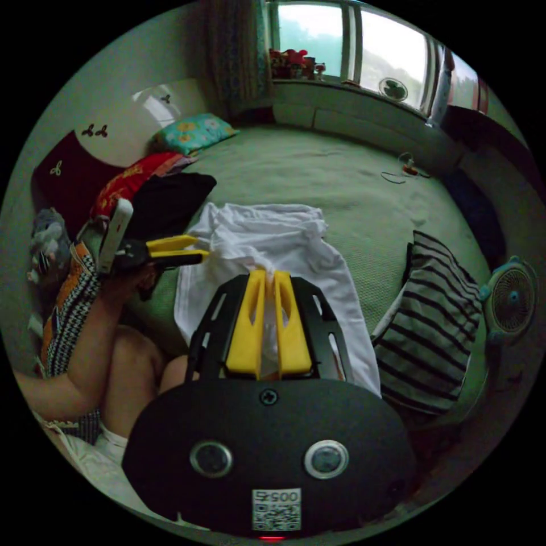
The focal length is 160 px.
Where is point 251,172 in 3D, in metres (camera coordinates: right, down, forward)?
(-0.096, -0.429, 0.571)

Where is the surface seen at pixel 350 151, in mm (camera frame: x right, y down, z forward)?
(481, -790, 750)

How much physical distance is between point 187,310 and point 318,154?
915mm

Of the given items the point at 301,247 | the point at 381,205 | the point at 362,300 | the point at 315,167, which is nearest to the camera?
the point at 362,300

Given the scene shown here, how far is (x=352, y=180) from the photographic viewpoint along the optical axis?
0.554 meters

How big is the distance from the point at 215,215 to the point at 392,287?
51.0 cm

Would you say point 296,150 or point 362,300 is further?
point 296,150

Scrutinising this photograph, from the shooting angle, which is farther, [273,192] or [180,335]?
[273,192]

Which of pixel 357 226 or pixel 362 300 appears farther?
pixel 357 226

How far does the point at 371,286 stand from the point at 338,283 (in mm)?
84

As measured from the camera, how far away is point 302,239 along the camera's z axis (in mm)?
378

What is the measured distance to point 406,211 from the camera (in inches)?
18.19

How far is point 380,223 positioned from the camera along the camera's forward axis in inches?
16.60

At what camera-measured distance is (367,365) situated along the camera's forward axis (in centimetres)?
22.5

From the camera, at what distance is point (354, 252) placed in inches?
14.67

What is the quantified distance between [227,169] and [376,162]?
854mm

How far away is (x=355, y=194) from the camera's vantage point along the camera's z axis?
492 millimetres

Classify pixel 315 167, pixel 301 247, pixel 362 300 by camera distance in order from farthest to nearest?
pixel 315 167, pixel 301 247, pixel 362 300

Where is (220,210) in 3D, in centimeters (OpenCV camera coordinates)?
(-16.4, -20.1, 44.2)

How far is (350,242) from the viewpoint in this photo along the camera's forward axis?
0.388 m

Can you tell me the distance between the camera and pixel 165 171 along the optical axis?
0.596 m

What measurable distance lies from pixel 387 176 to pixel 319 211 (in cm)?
58.4

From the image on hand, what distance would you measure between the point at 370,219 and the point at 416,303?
31.0 centimetres
